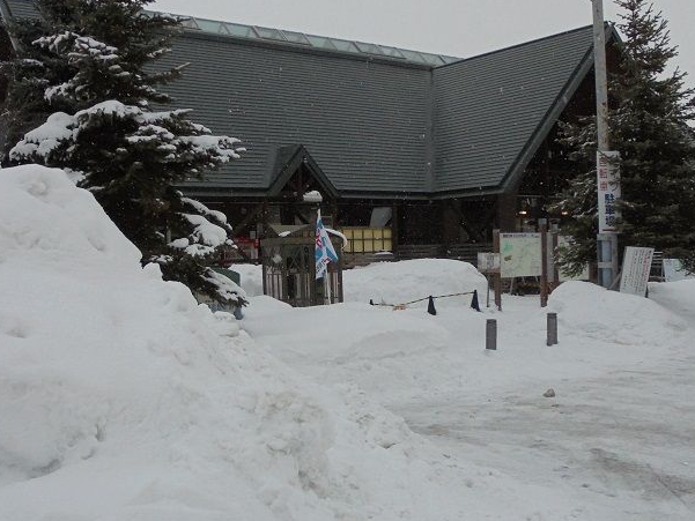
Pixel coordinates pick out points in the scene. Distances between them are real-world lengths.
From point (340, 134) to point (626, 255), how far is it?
13.1 m

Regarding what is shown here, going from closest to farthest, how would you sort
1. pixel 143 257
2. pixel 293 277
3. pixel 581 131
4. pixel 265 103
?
pixel 143 257
pixel 293 277
pixel 581 131
pixel 265 103

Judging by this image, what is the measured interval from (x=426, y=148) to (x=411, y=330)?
17.6 m

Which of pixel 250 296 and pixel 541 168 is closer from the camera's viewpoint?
pixel 250 296

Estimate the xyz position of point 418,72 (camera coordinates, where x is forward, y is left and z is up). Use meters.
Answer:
(31.50, -3.19, 8.61)

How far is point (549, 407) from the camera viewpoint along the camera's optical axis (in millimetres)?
8556

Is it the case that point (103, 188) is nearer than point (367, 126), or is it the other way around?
point (103, 188)

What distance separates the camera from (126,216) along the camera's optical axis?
35.1 feet

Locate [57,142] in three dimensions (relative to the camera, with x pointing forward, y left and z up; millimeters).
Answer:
(10499, 4587, 1865)

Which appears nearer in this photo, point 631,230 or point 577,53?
point 631,230

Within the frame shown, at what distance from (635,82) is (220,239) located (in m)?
10.3

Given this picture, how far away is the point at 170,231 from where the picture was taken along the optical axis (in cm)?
1094

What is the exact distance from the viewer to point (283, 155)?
2272 centimetres

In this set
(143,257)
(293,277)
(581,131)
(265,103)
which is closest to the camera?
(143,257)

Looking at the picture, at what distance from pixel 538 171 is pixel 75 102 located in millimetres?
19554

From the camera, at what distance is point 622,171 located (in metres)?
15.7

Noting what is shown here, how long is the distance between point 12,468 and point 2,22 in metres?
20.1

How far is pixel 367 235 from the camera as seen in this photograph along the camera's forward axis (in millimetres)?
24979

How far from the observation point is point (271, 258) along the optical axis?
1391cm

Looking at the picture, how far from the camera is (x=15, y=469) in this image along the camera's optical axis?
10.4ft

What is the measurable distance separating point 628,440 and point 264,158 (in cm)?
1756

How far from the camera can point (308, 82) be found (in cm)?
2745

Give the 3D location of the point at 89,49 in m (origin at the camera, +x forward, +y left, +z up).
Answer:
(10.15, 3.93, 3.23)
